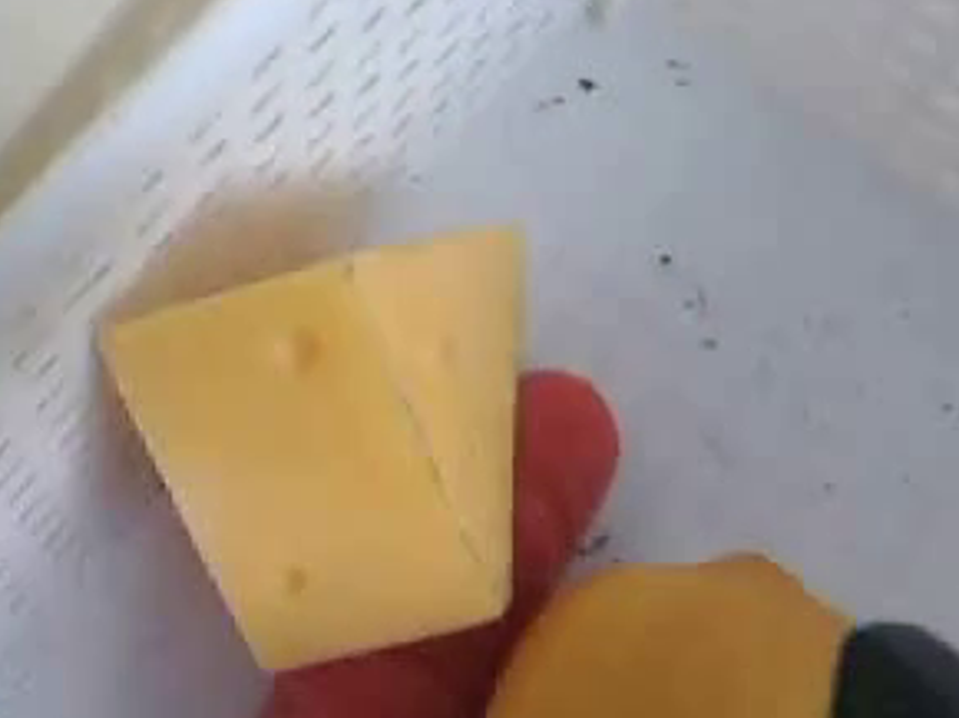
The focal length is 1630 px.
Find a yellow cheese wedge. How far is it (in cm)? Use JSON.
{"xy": [319, 408], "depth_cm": 18.7}
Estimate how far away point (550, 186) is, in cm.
25.7
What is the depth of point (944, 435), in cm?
24.5
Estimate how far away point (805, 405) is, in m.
0.246
